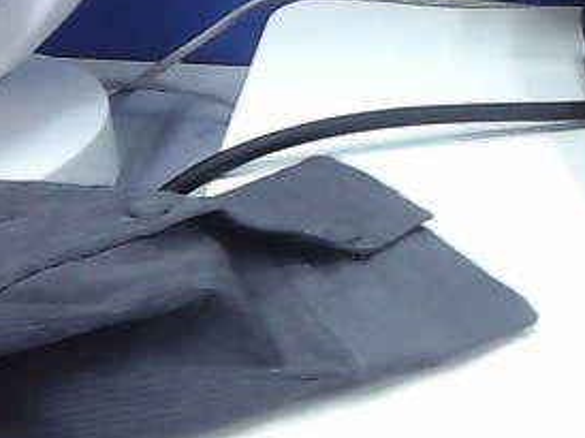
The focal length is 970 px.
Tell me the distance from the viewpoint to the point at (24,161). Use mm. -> 373 mm
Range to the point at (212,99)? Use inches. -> 20.4 in
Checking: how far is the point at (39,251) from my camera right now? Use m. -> 0.239 m
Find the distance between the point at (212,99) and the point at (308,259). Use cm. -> 24.6 cm
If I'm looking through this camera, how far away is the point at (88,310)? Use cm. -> 21.6 cm
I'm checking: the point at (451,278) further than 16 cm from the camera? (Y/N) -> Y
